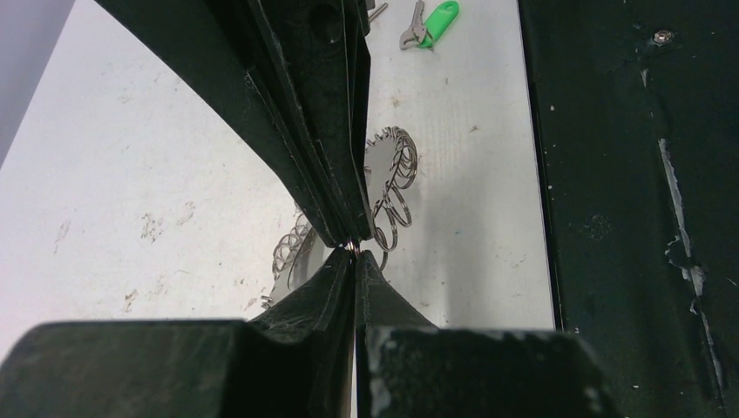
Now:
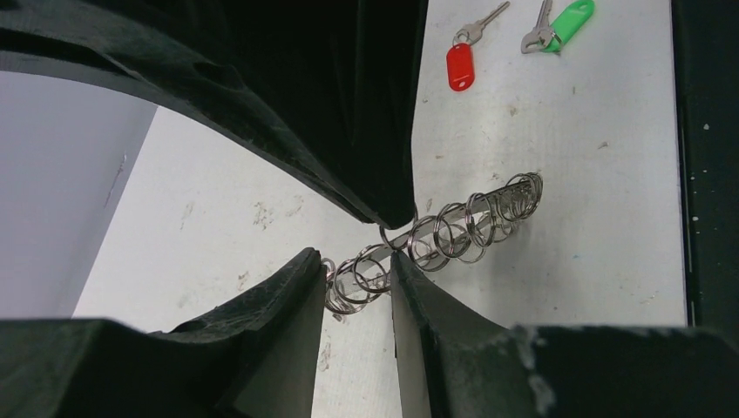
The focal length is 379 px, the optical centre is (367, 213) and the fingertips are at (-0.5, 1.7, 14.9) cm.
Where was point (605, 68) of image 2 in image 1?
[471, 60]
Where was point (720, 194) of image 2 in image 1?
[566, 164]
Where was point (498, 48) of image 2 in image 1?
[380, 45]
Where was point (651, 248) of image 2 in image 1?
[518, 217]
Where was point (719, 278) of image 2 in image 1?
[571, 236]
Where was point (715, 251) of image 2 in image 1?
[566, 213]
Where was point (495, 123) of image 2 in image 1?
[380, 114]
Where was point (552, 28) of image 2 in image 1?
[424, 26]
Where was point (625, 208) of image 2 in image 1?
[495, 183]
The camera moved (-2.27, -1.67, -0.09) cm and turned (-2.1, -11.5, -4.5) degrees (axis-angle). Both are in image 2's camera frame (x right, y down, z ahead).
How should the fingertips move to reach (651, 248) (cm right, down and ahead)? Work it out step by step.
Match in image 1: (518, 217)
Lens distortion: small, but the shift is too small to rely on once the turn is undone
Depth by eye ≈ 21.3 cm
Right of the camera ≈ 16.2 cm
Down from the camera ≈ 2.0 cm
Offset = (right, down, depth) − fingertips = (16.2, 2.0, 21.3) − (-0.5, 1.7, 14.9) = (16.7, 0.3, 6.4) cm
Between the fingers? no
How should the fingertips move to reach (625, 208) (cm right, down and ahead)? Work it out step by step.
Match in image 1: (495, 183)
Lens distortion: small, but the shift is too small to rely on once the turn is undone
Depth by eye ≈ 22.7 cm
Right of the camera ≈ 15.7 cm
Down from the camera ≈ -0.3 cm
Offset = (right, down, depth) − fingertips = (15.7, -0.3, 22.7) − (-0.5, 1.7, 14.9) = (16.2, -2.0, 7.8) cm
Between the fingers? no
